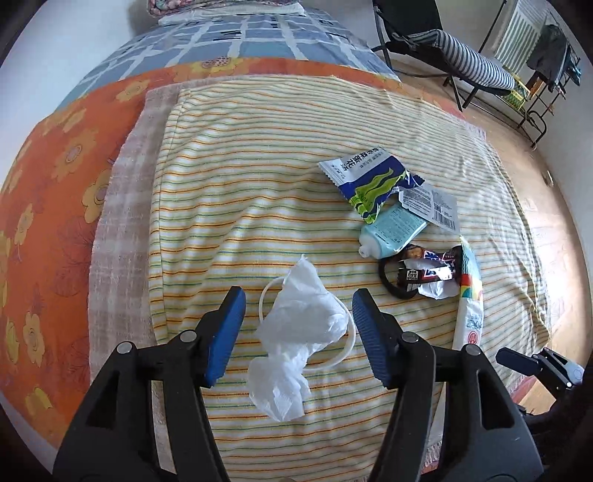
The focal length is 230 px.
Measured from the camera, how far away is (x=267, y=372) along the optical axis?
102 millimetres

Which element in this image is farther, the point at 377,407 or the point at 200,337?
the point at 377,407

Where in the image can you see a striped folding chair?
(463, 66)

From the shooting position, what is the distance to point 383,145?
0.239 metres

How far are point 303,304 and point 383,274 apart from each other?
84 mm

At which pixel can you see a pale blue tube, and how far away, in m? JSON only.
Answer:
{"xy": [393, 234], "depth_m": 0.177}

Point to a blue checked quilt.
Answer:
(241, 40)

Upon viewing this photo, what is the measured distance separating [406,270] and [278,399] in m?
0.129

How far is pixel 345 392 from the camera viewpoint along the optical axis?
0.131 metres

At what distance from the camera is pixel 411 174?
0.670ft

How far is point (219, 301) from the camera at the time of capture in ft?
0.477

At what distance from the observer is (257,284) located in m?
0.155

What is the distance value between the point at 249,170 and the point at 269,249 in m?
0.075

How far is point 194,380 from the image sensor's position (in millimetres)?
53

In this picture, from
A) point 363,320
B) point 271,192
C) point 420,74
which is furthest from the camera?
point 420,74

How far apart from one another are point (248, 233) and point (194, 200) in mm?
56

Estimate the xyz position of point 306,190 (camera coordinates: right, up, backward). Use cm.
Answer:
(0.7, 3.7, -19.1)

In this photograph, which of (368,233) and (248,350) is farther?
(368,233)

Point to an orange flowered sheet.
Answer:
(55, 185)

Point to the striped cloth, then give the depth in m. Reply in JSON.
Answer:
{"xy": [259, 185], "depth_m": 0.186}

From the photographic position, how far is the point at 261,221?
0.173m

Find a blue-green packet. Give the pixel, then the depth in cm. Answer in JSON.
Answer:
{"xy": [367, 181], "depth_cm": 19.0}

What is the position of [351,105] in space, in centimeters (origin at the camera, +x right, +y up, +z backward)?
(7.2, 17.0, -26.4)
